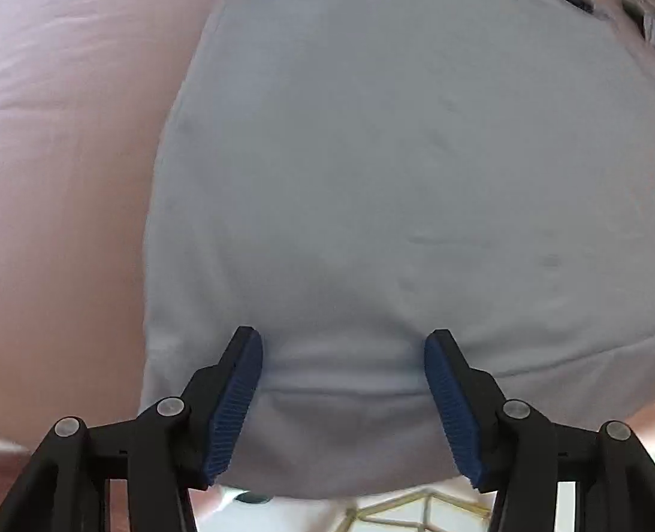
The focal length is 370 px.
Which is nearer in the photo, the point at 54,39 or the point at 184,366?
the point at 184,366

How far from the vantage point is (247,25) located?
0.530ft

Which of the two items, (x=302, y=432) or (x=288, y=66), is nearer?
(x=302, y=432)

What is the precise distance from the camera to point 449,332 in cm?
11.1

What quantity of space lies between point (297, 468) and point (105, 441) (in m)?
0.064

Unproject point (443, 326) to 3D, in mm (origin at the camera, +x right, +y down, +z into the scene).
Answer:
(39, 21, 120)

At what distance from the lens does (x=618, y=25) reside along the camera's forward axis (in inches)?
8.36

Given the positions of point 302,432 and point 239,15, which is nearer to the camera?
point 302,432

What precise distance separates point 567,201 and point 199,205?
0.155 meters

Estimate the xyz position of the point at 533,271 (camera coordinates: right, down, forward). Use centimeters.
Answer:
(7.9, 0.3, 12.7)

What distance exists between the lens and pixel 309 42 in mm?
157

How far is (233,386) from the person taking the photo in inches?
3.55

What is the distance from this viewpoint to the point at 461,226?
13.2cm

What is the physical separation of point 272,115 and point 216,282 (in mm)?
72

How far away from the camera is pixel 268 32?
15.9cm

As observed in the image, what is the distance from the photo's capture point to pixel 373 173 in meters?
0.136

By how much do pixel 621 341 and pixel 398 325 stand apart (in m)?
0.101

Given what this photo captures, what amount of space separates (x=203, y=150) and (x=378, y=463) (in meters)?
0.133

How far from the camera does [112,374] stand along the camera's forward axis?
0.118 meters

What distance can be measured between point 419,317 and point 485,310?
0.082 ft

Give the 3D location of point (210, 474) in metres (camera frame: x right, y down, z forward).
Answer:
(-0.025, 0.045, 0.068)
